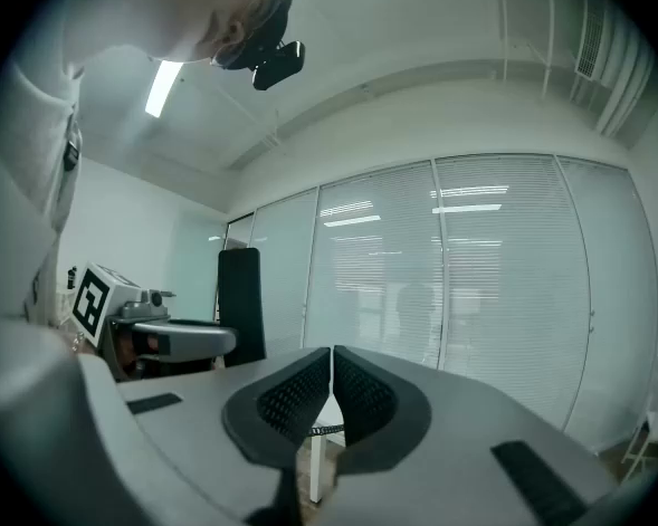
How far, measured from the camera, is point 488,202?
875mm

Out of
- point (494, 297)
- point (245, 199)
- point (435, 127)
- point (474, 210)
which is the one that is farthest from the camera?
point (245, 199)

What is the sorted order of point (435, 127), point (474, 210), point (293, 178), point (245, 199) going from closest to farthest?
point (474, 210) < point (435, 127) < point (293, 178) < point (245, 199)

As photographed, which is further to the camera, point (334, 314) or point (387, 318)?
point (334, 314)

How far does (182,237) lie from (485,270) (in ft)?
11.898

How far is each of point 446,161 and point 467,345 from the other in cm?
139.4

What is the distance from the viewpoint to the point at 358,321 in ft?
4.040

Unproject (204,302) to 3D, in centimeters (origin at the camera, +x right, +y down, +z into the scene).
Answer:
(-209.1, 64.4, 246.2)

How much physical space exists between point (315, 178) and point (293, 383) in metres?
2.014

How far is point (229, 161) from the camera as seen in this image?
2675mm

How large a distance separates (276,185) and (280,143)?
0.773 m

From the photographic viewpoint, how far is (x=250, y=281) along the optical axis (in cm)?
16.2

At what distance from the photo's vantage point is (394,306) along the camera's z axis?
111.4 cm

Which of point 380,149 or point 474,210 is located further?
point 380,149

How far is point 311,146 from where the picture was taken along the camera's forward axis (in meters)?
1.995

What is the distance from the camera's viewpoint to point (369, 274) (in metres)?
1.265

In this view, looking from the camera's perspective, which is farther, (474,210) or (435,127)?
(435,127)

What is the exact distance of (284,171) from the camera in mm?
2180

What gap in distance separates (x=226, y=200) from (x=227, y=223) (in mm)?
502

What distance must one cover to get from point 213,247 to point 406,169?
10.067 feet

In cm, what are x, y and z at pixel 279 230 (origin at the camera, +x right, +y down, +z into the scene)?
(-58.0, -38.2, 194.0)

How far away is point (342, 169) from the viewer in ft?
5.296

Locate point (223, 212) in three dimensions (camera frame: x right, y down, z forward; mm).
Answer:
(-1949, -935, 2813)
